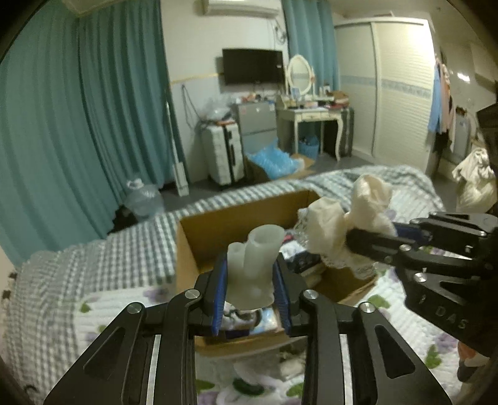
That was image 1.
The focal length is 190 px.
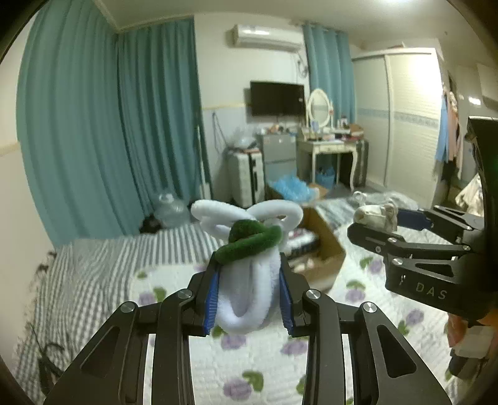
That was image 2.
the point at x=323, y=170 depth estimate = 7.9 ft
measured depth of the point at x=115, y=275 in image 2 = 1.3 ft
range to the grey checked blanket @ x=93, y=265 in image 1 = 1.0 ft
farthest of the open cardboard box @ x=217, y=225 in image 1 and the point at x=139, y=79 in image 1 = the point at x=139, y=79 in image 1
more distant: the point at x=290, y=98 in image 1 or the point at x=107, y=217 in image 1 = the point at x=290, y=98 in image 1
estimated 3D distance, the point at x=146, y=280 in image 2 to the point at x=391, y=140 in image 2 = 9.4 ft
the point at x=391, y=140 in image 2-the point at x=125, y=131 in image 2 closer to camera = the point at x=125, y=131 in image 2
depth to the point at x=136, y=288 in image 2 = 1.2 ft
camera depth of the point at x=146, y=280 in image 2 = 1.3 ft
